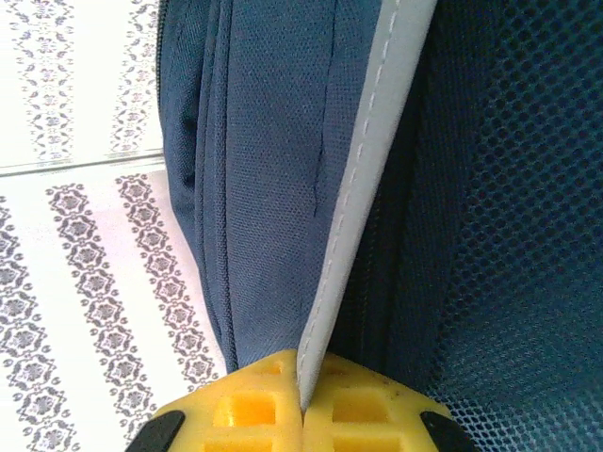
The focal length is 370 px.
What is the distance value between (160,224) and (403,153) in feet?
2.764

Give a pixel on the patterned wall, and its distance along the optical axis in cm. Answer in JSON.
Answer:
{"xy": [75, 235], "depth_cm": 74.7}

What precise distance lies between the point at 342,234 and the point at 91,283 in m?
0.805

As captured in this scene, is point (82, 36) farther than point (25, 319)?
No

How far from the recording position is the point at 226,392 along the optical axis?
0.232 ft

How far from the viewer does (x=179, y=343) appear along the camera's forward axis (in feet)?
2.569

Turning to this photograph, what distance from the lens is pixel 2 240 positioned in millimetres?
682

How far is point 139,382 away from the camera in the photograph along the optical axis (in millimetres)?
723

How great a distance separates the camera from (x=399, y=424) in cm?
6.0

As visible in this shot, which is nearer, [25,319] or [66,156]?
[25,319]

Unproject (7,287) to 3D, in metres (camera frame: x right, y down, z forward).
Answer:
(-0.534, 0.105, 0.664)

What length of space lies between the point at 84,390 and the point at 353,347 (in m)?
0.761

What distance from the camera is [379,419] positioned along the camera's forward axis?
7.0 cm

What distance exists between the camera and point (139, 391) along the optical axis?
71.7 cm

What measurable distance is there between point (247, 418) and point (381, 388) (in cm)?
2.7

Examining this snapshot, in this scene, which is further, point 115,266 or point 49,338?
point 115,266

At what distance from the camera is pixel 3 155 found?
0.669 metres

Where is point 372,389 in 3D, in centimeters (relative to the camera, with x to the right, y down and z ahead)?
(1.4, 3.1, 7.1)
